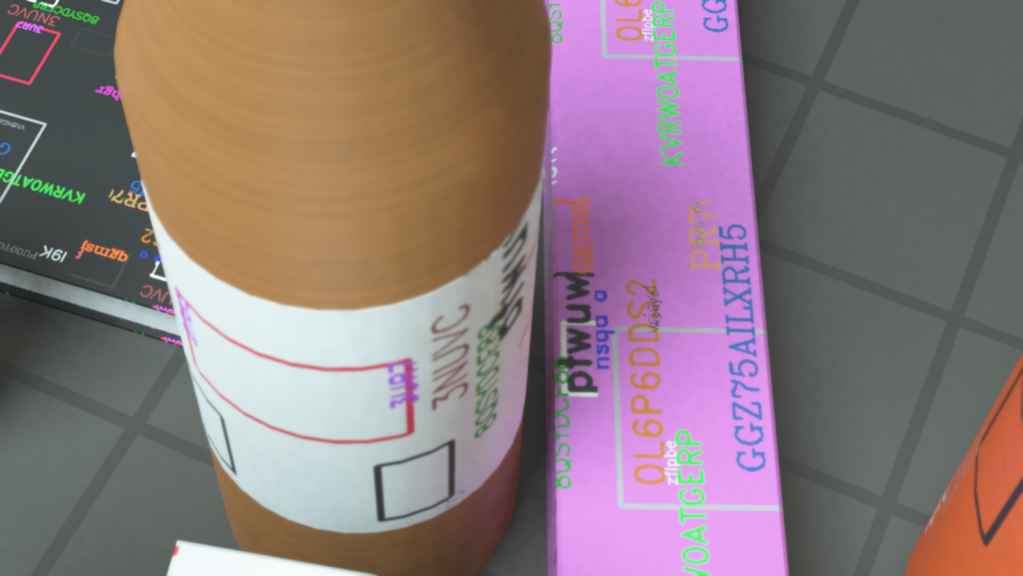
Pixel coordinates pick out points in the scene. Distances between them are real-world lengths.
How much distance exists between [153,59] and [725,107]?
17.1cm

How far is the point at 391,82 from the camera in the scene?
0.213 metres

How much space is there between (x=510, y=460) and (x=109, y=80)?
0.138 metres

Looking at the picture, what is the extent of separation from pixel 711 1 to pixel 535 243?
5.17 inches

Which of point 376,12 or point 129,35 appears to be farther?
point 129,35

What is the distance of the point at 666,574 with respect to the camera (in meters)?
0.310

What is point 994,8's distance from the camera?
429 millimetres

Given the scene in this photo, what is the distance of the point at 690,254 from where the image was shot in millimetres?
346

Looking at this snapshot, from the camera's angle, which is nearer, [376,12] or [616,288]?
[376,12]

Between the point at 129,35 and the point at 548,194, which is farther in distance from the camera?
the point at 548,194

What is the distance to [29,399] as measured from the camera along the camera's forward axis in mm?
363

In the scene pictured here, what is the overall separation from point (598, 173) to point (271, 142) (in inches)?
5.80

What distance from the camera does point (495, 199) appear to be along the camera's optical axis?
0.237m

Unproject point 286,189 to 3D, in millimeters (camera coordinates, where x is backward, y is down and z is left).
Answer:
(-221, -12, 29)

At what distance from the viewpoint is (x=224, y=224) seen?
23.0 cm

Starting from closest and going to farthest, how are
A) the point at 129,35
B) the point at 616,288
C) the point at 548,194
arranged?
the point at 129,35 < the point at 616,288 < the point at 548,194

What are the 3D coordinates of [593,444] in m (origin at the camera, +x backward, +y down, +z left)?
(-0.323, 0.029, -0.015)

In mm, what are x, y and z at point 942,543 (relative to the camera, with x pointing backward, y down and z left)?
(-307, 45, -76)

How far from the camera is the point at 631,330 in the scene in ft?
1.103

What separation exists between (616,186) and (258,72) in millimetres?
153

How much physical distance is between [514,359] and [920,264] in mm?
137

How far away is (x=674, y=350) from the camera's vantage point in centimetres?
33.4

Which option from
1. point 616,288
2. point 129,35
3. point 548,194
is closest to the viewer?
point 129,35
